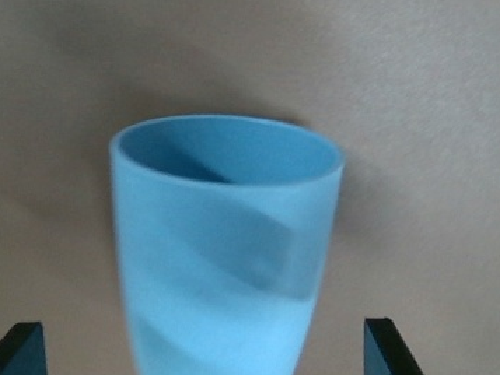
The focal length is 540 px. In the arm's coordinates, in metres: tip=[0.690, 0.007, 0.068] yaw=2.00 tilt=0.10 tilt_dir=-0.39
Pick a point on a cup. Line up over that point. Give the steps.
Cup: at (226, 273)
Spot straight below the gripper: (205, 330)
Error right in the picture ≈ 0.007 m
Error up in the picture ≈ 0.022 m
Picture right, in the arm's axes = (cos(yaw), sin(yaw)) = (cos(2.00), sin(2.00)) = (-0.416, 0.909)
Picture up, in the arm's axes = (-sin(yaw), cos(yaw)) = (-0.909, -0.416)
Move = error right × picture right + error up × picture up = 0.007 × (-0.416, 0.909) + 0.022 × (-0.909, -0.416) = (-0.023, -0.003) m
New position = tip + move = (0.690, 0.007) + (-0.023, -0.003) = (0.667, 0.004) m
Length of the move = √((-0.023)² + (-0.003)²) = 0.023 m
Lined up already (within 0.02 m)? 0.023 ≥ 0.02, so no
